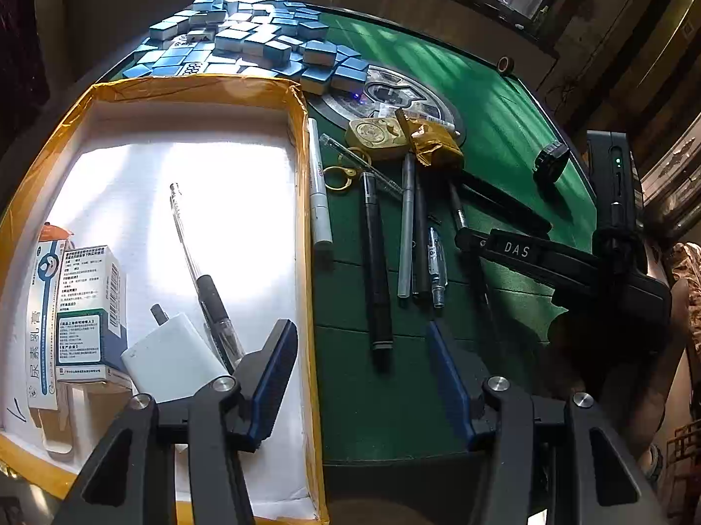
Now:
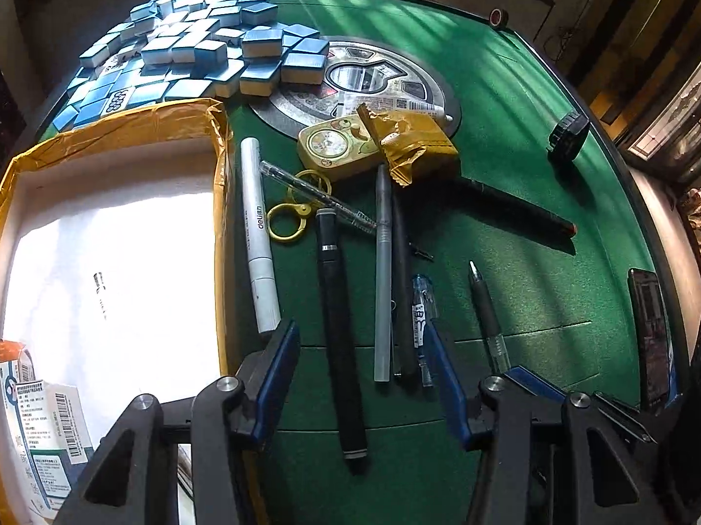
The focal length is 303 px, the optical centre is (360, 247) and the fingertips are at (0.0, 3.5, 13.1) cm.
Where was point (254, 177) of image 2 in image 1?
[315, 143]
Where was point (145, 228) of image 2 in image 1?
[221, 161]
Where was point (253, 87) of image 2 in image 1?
[310, 85]
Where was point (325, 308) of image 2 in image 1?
[365, 238]
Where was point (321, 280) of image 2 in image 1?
[361, 219]
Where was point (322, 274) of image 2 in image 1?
[363, 215]
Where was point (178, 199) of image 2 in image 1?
[251, 147]
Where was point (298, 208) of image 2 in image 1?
[346, 170]
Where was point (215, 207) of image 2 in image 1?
[298, 154]
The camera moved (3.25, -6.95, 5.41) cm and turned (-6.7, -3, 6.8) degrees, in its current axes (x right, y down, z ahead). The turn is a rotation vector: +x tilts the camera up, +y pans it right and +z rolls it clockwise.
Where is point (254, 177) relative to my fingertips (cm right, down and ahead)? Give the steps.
Match in image 1: (315, 143)
Lens distortion: small
With the camera's turn undone = (315, 143) rotated by (6.7, 3, -6.8) degrees = (315, 108)
Shift in y = 108 - 177 = -69 px
Pixels from centre = 108 - 247 = -139 px
Depth = (focal length * move down - pixels from centre * move ahead) / shift = (303 * (-6.95) - (-139) * 5.41) / (-69) = (-2105.85 - (-751.99)) / (-69) = -1353.86 / (-69) = 19.6 cm
Right of the camera ≈ -7.3 cm
Down from the camera ≈ -4.9 cm
From the fingertips = (right, down, depth) - fingertips = (-7.3, -4.9, 19.6) - (0.0, 3.5, 13.1) = (-7.3, -8.4, 6.5) cm
Is that point where the fingertips would close? no
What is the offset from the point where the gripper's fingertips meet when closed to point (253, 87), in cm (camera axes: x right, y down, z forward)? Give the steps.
Match in image 1: (310, 85)
Lens distortion: too large to triangulate
Estimated depth ≈ 23.9 cm
Right of the camera ≈ -9.9 cm
Down from the camera ≈ -14.9 cm
From the fingertips = (right, down, depth) - fingertips = (-9.9, -14.9, 23.9) - (0.0, 3.5, 13.1) = (-9.9, -18.4, 10.8) cm
Is that point where the fingertips would close? no
